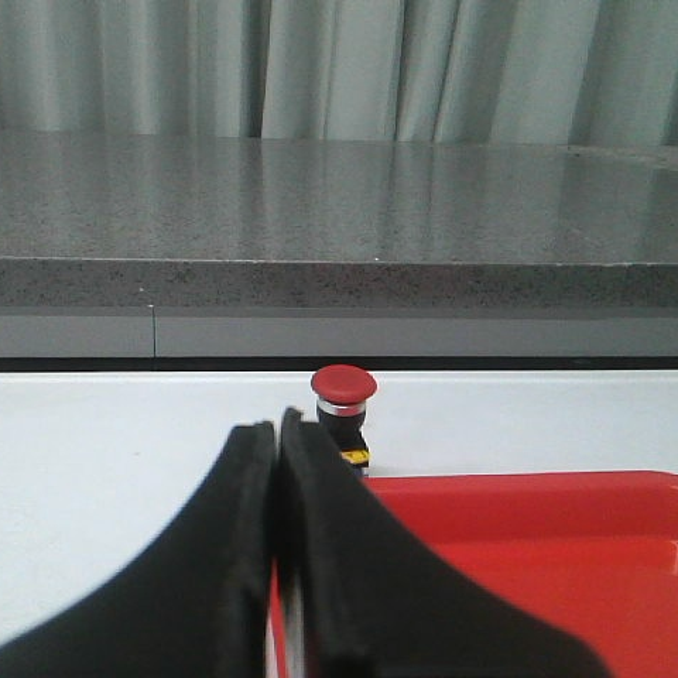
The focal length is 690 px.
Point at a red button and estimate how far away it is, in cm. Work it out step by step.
Pixel: (345, 384)
Edges: (311, 384), (376, 384)
Span in the image = 376 − 311 = 65 px
Actual span ≈ 3.8 cm
Depth = focal length × actual span / span in the image = 690 × 3.8 / 65 = 40.3 cm
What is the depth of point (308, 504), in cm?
9.0
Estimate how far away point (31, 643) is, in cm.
6.1
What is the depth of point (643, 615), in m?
0.342
